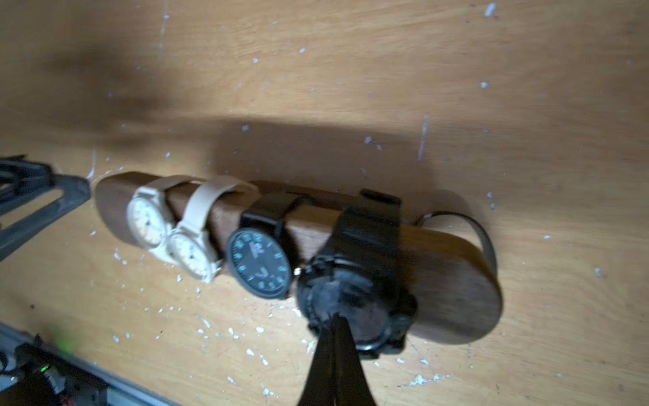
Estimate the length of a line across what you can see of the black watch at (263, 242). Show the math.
Actual size ≈ 3.6 cm
Edges: (229, 237), (296, 248)
Size in pixels = √((296 − 229)² + (248 − 237)²) = 68 px
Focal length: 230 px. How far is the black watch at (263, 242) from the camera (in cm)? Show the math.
Depth = focal length × actual size ÷ size in pixels = 230 × 3.6 ÷ 68 = 12.2 cm
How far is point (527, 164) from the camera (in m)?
0.153
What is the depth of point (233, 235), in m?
0.117
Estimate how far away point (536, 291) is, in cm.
15.9
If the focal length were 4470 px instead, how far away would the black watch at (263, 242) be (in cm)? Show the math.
Depth = focal length × actual size ÷ size in pixels = 4470 × 3.6 ÷ 68 = 236.6 cm
